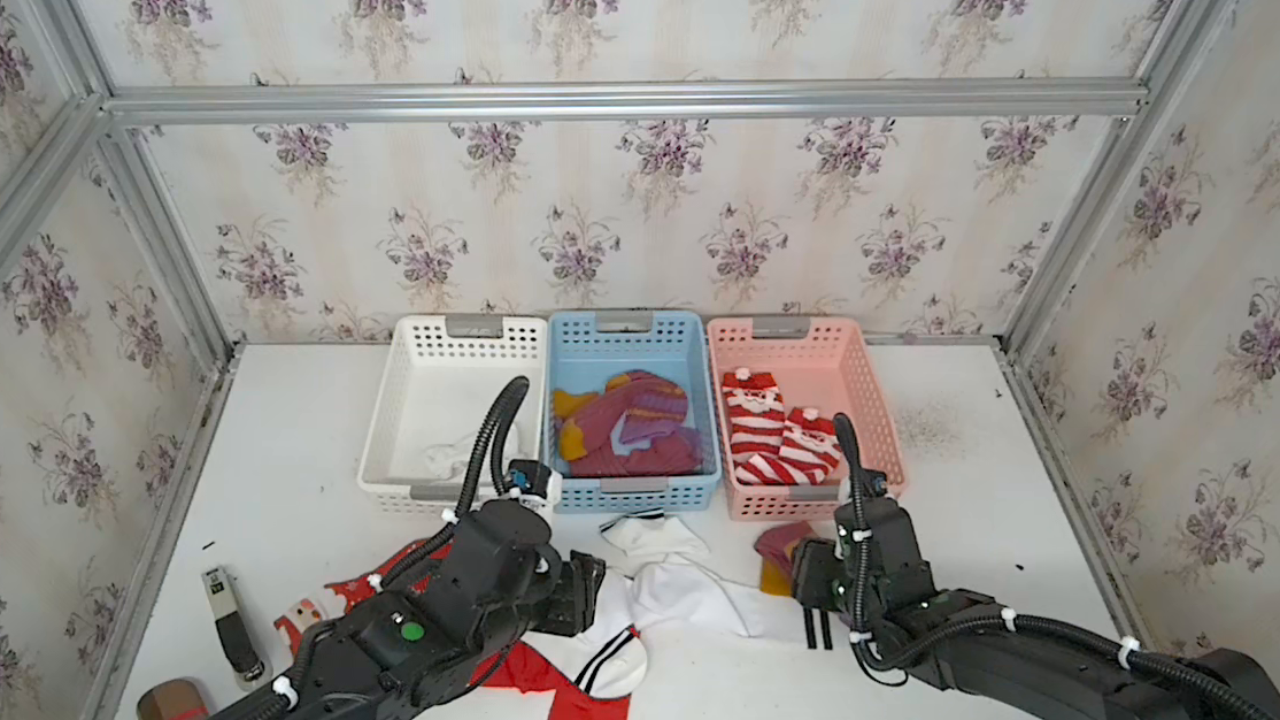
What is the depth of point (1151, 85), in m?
0.943
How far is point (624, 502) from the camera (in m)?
1.006
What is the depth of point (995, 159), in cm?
105.7
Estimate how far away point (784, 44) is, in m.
0.956
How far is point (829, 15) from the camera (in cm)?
93.3
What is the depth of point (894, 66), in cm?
97.6
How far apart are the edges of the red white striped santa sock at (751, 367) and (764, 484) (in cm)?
19.7
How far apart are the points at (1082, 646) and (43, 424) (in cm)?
97.3
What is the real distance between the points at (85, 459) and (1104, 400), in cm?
124.5
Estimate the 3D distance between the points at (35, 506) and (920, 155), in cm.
109.2
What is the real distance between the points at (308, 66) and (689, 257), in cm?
53.1
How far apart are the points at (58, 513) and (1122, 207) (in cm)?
129.6
